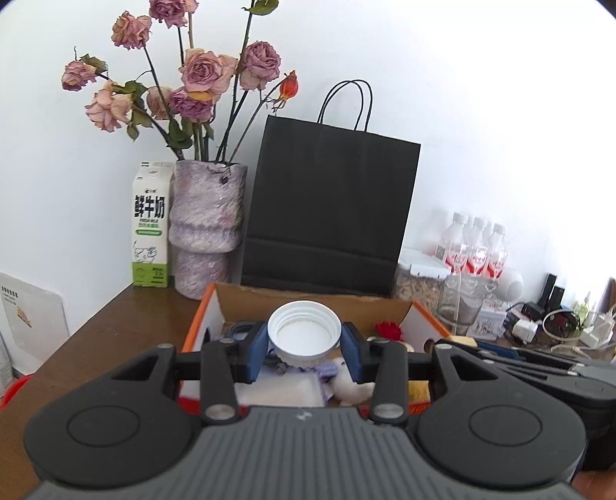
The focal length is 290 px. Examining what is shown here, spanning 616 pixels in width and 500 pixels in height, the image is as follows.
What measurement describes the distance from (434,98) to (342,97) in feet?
0.651

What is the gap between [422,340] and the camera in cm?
40.1

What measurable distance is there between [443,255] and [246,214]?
39.3 centimetres

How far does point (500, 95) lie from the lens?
477 millimetres

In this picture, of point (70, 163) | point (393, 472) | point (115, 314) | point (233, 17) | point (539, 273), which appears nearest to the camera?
point (393, 472)

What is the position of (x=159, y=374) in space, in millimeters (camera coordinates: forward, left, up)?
(73, 44, -35)

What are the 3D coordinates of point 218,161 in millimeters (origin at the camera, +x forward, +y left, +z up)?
(419, 135, 151)

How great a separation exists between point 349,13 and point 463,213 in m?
0.501

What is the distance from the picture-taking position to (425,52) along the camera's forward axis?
1.498 feet

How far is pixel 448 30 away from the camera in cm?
43.4

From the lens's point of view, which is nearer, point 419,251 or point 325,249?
point 325,249

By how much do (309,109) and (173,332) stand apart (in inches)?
17.85

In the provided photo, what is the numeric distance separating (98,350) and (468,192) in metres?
0.731

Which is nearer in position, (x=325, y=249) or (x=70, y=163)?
(x=325, y=249)

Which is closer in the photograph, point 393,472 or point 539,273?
point 393,472

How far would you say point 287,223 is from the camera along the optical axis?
452 millimetres

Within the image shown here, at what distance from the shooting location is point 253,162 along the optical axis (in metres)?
0.518

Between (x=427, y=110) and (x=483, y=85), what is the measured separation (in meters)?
0.179

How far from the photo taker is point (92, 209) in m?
0.539

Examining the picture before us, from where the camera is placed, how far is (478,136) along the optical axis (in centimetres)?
51.0

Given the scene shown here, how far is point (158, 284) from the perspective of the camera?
495mm

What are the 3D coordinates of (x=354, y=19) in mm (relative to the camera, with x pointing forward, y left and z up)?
(436, -102, 493)

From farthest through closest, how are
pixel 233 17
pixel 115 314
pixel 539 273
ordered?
1. pixel 539 273
2. pixel 233 17
3. pixel 115 314
